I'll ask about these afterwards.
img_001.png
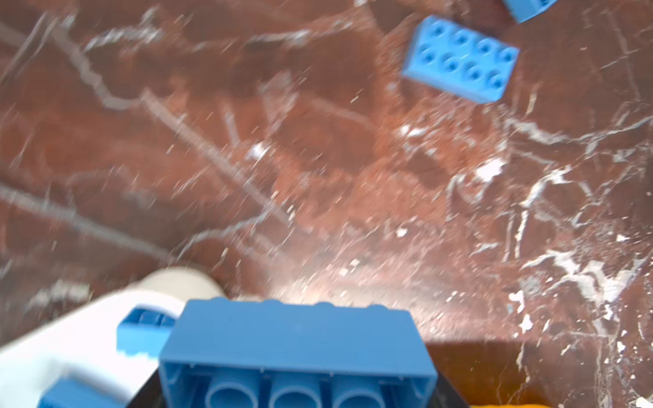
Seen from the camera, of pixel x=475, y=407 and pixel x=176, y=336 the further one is pixel x=475, y=407.
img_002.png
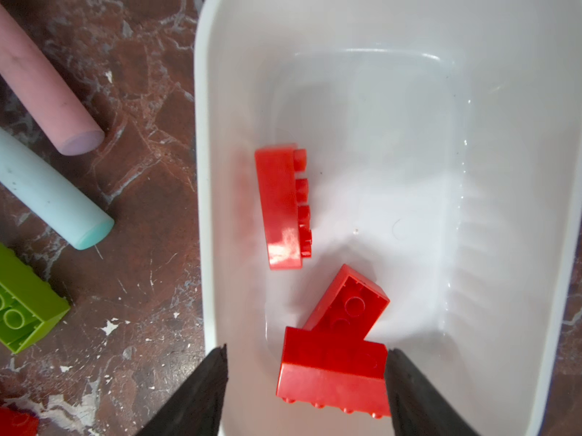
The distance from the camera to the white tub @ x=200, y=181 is 0.105 m.
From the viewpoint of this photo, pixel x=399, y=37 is 0.139 m away.
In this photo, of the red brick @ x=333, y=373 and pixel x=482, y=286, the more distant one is pixel x=482, y=286.
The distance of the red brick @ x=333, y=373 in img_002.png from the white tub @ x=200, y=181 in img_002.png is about 0.109 m.
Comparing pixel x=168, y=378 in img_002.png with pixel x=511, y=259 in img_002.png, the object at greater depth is pixel x=168, y=378 in img_002.png.
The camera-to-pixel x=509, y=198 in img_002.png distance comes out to 0.127 m.
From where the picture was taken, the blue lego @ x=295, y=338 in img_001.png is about 0.075 m away.
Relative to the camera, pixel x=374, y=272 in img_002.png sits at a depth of 0.170 m.
